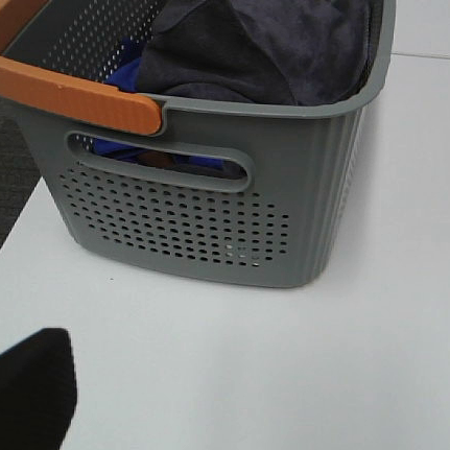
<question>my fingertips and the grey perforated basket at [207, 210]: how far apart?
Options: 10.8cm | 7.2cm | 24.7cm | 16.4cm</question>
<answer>24.7cm</answer>
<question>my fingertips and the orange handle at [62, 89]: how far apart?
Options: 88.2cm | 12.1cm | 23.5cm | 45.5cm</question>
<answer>23.5cm</answer>
